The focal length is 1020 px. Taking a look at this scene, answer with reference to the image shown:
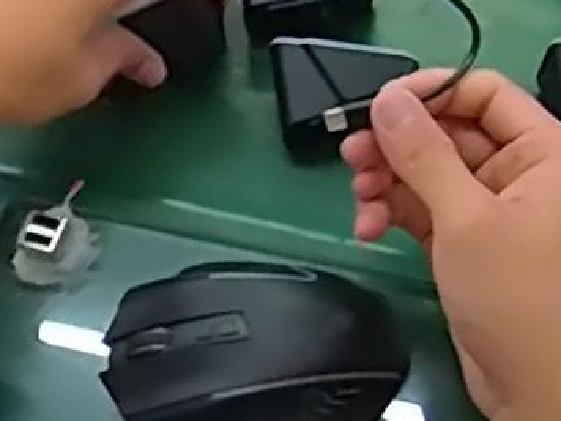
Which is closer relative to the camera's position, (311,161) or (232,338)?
(232,338)

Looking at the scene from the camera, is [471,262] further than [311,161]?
No

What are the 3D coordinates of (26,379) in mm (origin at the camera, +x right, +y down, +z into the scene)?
(-104, 70, 431)

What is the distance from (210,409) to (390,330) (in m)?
0.081

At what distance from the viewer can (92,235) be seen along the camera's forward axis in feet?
1.488

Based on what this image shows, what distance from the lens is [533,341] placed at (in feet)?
1.089

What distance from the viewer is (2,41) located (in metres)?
0.414

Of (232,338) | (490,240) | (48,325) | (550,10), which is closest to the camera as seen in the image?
(490,240)

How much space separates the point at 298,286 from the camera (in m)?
0.403

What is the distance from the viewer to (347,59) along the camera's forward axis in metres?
0.464

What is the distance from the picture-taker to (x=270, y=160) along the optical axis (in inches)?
19.67

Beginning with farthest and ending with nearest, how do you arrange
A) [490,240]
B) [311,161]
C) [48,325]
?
[311,161] > [48,325] > [490,240]

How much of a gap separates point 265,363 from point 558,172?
128 mm

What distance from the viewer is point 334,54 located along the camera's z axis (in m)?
0.465

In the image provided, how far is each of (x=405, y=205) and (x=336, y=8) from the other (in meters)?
0.153

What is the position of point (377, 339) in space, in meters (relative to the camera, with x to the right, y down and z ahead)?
(0.039, 0.052, 0.407)

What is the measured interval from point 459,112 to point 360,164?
4.2 cm

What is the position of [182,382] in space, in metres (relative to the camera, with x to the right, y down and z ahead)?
(-0.037, 0.065, 0.388)

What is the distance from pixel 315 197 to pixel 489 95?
0.438 feet

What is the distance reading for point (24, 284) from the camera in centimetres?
44.6

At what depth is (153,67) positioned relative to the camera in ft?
1.591

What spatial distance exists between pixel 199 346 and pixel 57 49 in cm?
13.3
